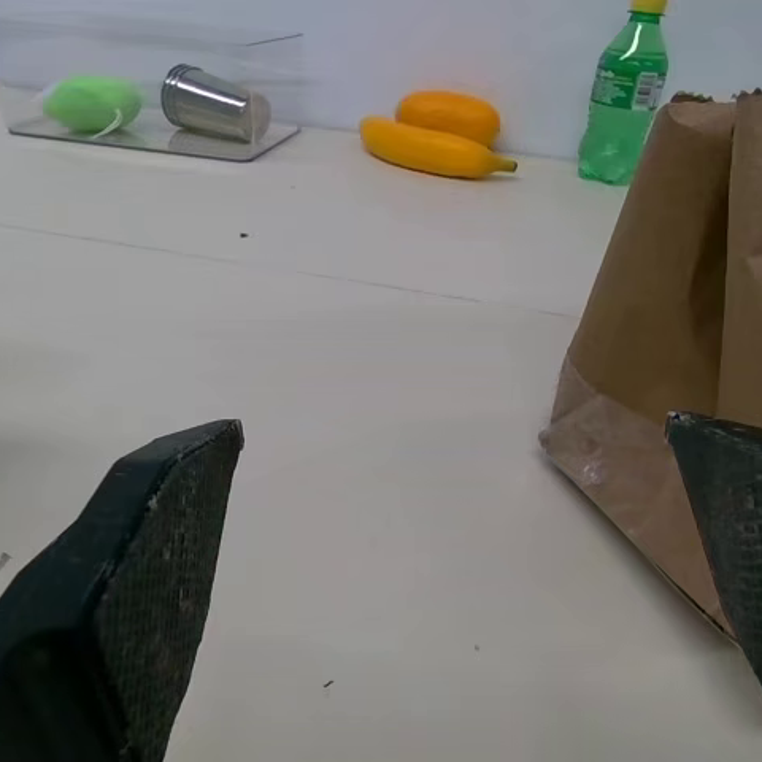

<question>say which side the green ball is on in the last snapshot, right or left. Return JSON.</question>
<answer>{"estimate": "left"}</answer>
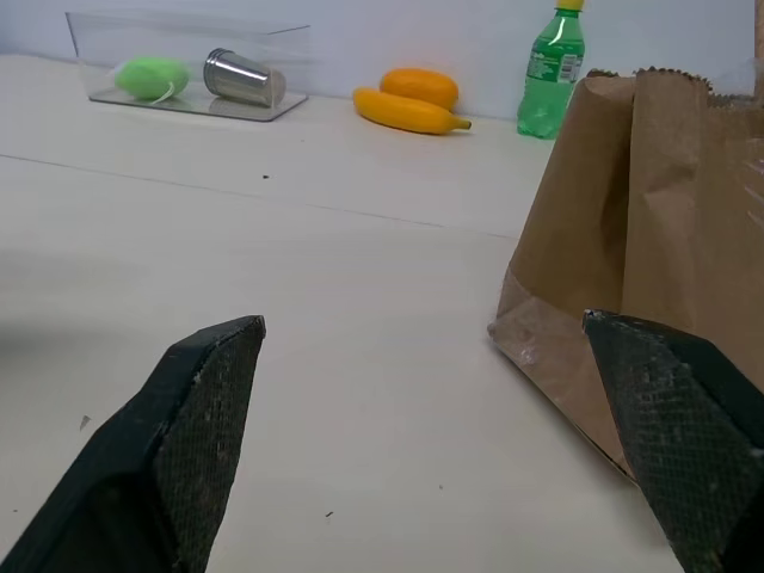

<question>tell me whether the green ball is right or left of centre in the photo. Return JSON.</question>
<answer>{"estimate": "left"}</answer>
